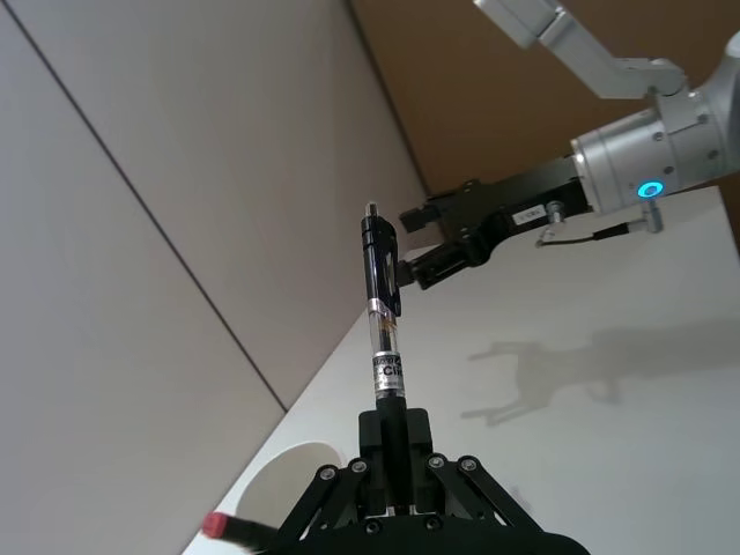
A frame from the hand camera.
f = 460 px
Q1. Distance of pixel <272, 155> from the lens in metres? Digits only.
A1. 0.643

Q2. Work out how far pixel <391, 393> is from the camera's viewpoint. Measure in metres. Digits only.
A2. 0.161

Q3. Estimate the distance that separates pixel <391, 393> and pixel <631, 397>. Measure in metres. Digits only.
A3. 0.357

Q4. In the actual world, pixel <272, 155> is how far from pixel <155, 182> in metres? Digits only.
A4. 0.186

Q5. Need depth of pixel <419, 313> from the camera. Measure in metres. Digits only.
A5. 0.684

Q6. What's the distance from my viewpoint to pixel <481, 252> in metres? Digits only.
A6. 0.318

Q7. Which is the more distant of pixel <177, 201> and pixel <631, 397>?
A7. pixel <177, 201>

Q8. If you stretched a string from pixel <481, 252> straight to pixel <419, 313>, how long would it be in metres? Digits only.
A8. 0.374

